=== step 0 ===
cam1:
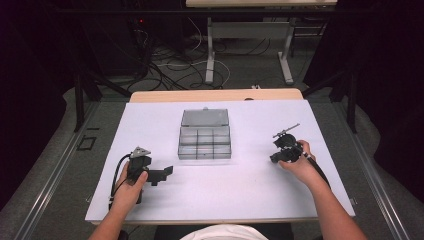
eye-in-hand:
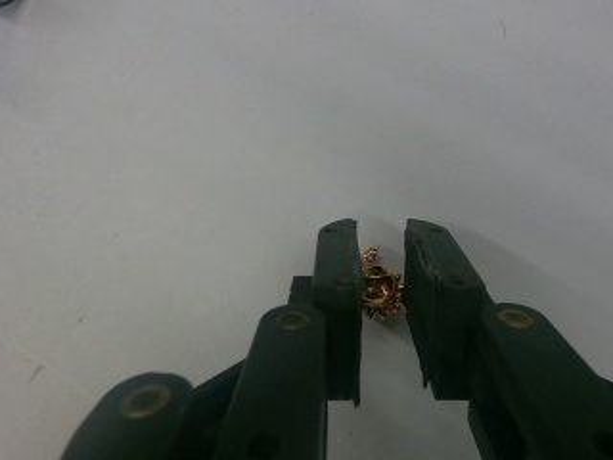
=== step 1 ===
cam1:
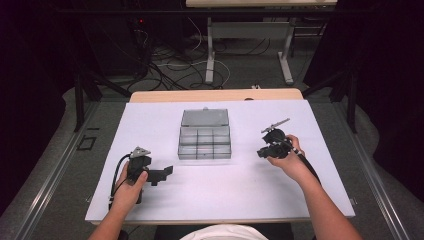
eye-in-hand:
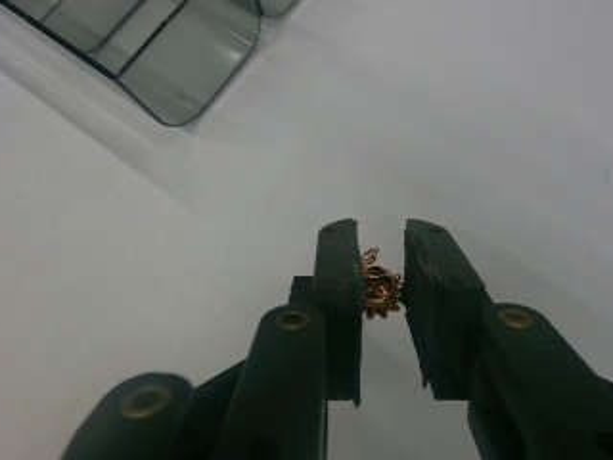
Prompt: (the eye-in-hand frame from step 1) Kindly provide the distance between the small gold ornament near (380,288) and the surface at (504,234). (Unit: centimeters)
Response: 7.0 cm

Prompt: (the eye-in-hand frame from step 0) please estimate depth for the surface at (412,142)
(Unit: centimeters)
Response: 12.2 cm

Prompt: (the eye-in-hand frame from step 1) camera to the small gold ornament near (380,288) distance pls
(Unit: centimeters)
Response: 9.8 cm

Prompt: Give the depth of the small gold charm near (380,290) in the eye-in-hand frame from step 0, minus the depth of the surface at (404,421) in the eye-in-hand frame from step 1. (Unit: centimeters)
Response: -4.0 cm

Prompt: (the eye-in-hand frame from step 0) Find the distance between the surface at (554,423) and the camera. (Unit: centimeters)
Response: 4.7 cm

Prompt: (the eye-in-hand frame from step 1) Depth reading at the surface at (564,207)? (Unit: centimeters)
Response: 14.1 cm

